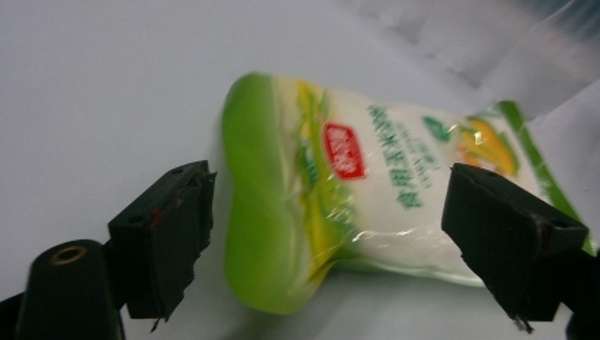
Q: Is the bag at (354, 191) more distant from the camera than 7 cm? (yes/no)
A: yes
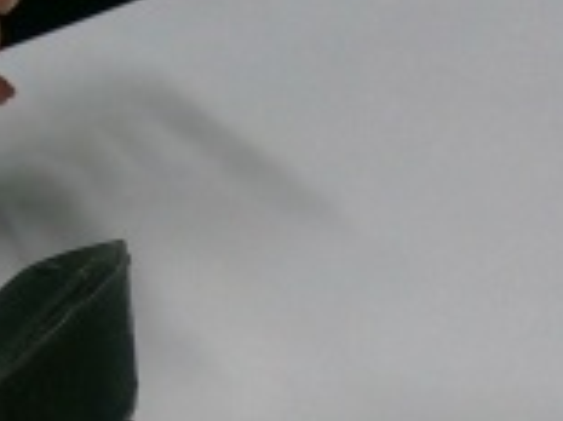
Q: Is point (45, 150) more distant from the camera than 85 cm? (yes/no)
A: no
